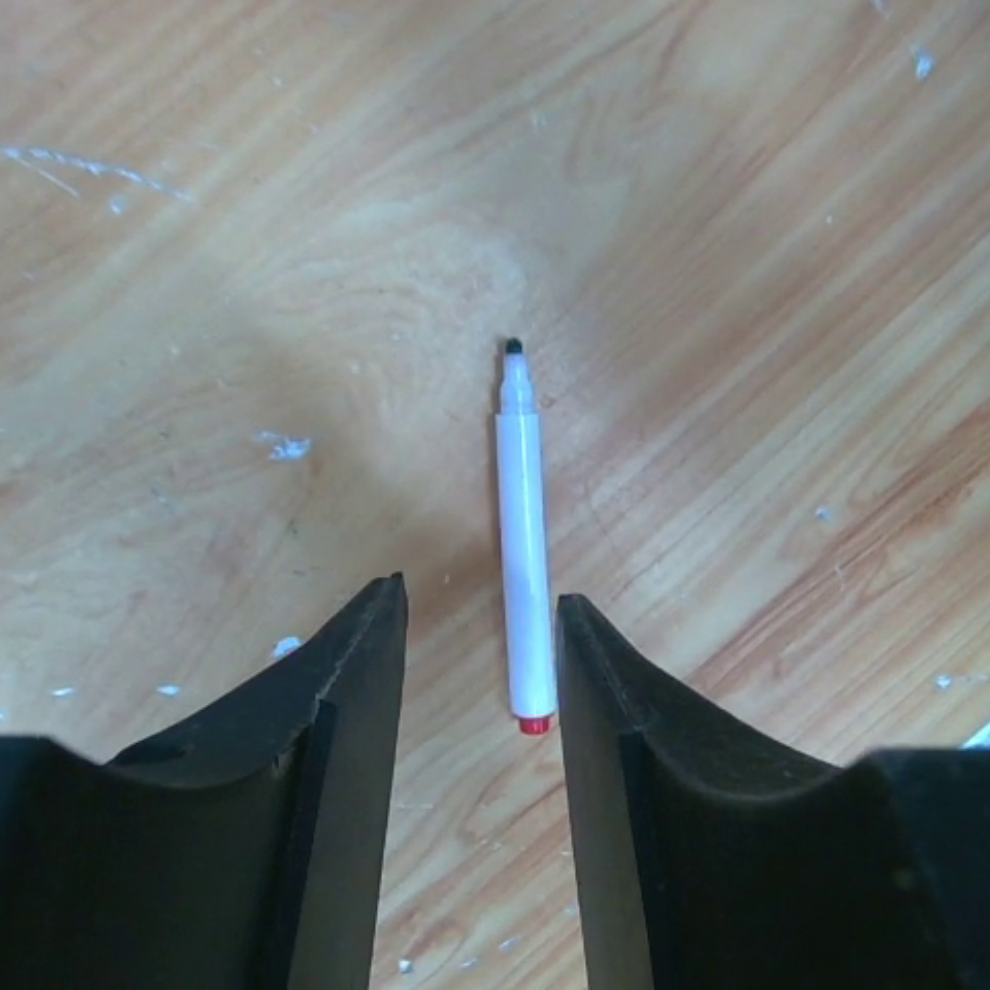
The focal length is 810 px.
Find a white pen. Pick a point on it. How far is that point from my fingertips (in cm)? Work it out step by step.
Where the fingertips would meet: at (476, 602), depth: about 14.9 cm
White pen: at (531, 644), depth: about 17.7 cm
Ahead = object depth - fingertip depth = 17.7 - 14.9 = 2.8 cm
Right of the fingertips: about 1.2 cm
Down from the fingertips: about 1.3 cm
Distance = sqrt(ahead^2 + right^2 + down^2) = sqrt(2.8^2 + 1.2^2 + 1.3^2) = 3.3 cm
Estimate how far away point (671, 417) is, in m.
0.180
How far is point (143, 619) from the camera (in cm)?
16.8
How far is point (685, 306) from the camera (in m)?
0.176
